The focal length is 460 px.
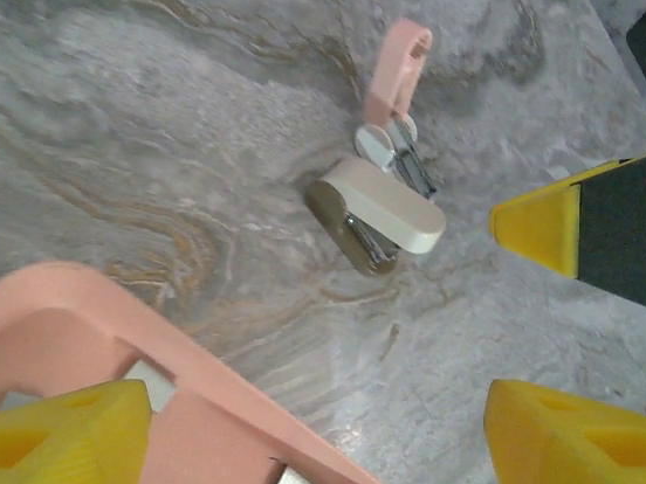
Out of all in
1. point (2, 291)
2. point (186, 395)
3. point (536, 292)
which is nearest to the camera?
point (2, 291)

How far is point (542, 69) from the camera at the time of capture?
41.3cm

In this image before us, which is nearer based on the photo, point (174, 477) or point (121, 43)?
point (174, 477)

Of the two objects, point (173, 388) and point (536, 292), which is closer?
point (173, 388)

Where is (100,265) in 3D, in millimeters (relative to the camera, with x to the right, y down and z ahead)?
(-91, 10, 185)

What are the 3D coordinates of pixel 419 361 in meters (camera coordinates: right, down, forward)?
(0.054, 0.067, 0.261)

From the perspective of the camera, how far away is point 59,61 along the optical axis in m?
0.195

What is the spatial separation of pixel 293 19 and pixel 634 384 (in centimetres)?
37.3

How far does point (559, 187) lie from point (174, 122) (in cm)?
17.1

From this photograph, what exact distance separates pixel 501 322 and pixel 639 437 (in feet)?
0.801

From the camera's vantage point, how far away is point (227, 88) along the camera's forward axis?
0.779ft

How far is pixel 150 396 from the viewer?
178 millimetres

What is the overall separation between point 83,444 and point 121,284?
0.129 meters

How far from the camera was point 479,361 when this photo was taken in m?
0.284

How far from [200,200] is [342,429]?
130mm

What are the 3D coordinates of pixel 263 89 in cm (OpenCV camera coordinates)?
(-3.2, -8.4, 24.9)

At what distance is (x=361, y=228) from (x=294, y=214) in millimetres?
35

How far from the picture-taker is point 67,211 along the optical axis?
18.4 cm

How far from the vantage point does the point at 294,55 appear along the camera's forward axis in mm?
266

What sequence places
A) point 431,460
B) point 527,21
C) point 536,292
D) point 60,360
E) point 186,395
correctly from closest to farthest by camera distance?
point 60,360, point 186,395, point 431,460, point 536,292, point 527,21

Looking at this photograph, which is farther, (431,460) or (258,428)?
(431,460)

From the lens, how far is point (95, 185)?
0.192m

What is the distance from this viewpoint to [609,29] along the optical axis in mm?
553
